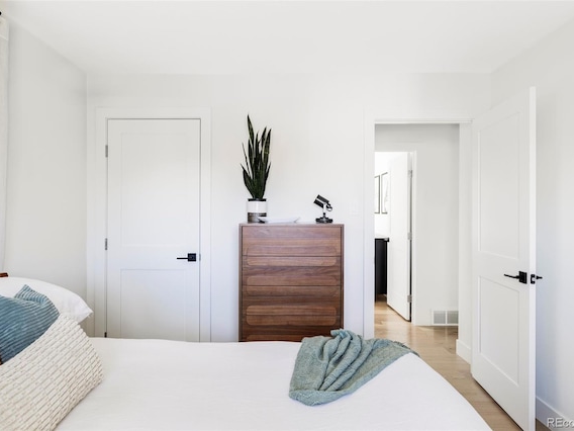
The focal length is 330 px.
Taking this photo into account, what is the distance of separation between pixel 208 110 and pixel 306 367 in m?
2.11

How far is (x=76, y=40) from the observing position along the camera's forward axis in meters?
2.20

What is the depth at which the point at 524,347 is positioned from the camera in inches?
77.2

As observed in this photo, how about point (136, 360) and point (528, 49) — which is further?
point (528, 49)

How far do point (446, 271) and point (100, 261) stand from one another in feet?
11.4

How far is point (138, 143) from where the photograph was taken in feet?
8.85

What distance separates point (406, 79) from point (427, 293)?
2.33 metres

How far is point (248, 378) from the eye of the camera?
1.28m

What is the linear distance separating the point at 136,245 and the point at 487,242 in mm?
2672

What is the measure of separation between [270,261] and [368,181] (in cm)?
102

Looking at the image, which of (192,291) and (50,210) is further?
(192,291)

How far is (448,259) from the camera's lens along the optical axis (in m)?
3.71

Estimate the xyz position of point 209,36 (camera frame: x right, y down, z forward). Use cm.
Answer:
(-49, -114, 212)

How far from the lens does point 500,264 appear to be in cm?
219

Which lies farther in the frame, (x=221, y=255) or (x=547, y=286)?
(x=221, y=255)

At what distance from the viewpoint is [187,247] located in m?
2.70

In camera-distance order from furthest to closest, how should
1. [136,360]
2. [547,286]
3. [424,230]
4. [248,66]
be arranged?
[424,230], [248,66], [547,286], [136,360]

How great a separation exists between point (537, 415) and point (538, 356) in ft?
1.19

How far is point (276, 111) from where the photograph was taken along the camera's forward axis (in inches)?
106

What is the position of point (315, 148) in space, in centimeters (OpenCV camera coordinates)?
(23, -54, 268)

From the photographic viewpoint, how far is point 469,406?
1093 millimetres

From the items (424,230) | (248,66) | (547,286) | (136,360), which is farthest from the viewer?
(424,230)

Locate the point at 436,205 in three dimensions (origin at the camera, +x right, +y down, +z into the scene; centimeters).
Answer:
(168, -11, 372)
